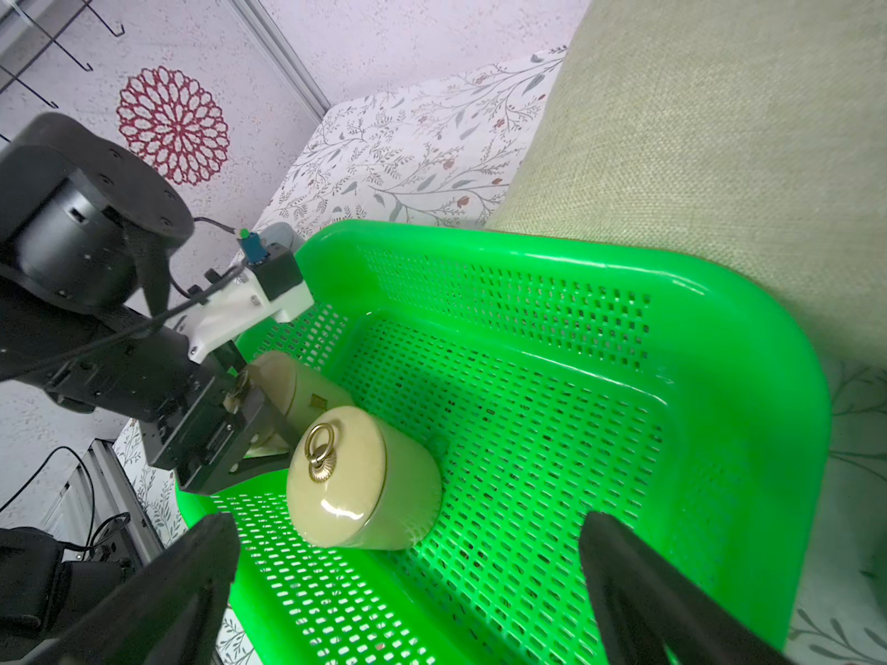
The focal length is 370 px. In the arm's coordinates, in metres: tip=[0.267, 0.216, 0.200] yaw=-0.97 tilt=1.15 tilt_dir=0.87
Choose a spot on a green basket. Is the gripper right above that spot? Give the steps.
Green basket: at (744, 403)
Going straight down, the gripper lands at: (568, 579)
Gap right in the image ~ 0.103 m
Gap up in the image ~ 0.056 m
Image right, in the arm's axes = (cos(yaw), sin(yaw)) = (cos(-0.97), sin(-0.97)) = (0.565, -0.825)
Image up, in the arm's axes = (-sin(yaw), cos(yaw)) = (0.825, 0.565)
Move = gap right * image right + gap up * image up = 0.103 * (0.565, -0.825) + 0.056 * (0.825, 0.565) = (0.104, -0.053) m
Target = tip + move = (0.267, 0.216) + (0.104, -0.053) = (0.371, 0.163) m
Distance to move = sqrt(0.104**2 + (-0.053)**2) = 0.117 m
Lined up (within 0.02 m)? 0.117 >= 0.02, so no
